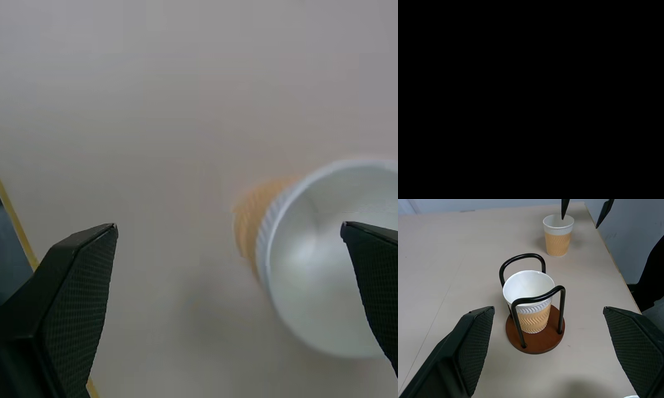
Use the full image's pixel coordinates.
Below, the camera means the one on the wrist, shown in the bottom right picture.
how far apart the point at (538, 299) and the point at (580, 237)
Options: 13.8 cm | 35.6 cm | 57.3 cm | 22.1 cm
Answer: 35.6 cm
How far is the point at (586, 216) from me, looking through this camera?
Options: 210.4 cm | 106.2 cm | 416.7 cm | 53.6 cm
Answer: 53.6 cm
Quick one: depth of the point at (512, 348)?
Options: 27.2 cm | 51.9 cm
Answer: 27.2 cm
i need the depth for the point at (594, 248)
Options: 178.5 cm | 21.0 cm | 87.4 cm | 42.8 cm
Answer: 42.8 cm
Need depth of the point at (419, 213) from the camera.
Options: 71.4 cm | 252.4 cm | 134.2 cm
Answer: 71.4 cm
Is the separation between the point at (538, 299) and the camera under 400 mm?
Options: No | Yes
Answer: Yes
